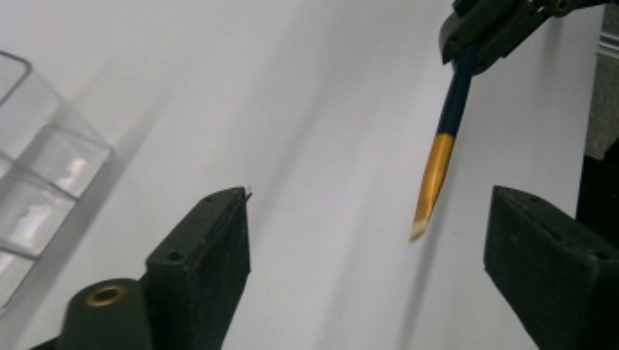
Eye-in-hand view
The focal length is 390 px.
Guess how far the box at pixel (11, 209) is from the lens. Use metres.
0.211 m
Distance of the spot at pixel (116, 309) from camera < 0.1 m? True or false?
true
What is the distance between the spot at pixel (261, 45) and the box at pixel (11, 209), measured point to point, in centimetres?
19.6 cm
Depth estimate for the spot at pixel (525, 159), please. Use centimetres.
26.4 cm
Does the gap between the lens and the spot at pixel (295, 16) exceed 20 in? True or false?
false
